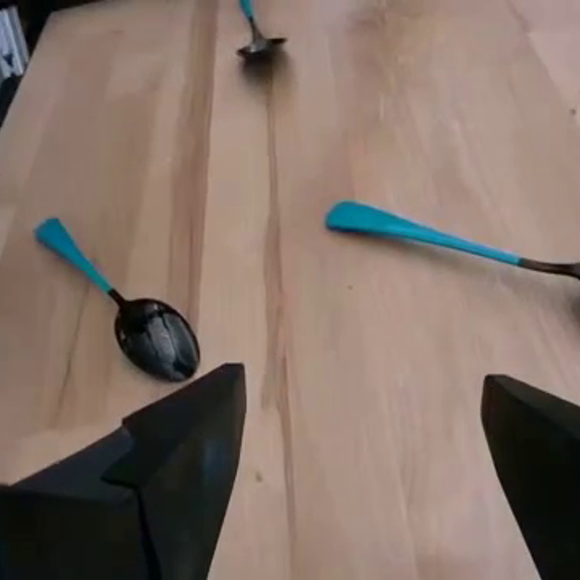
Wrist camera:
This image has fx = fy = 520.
With respect to the gripper tips, the lateral displacement of the blue handle near (50,232) is 0.185m to the left.
Distance from the fingertips to the light-blue handle near (358,218): 0.191m.
Looking down the gripper's axis, the fingertips are behind the blue handle near (50,232) by 0.231m.
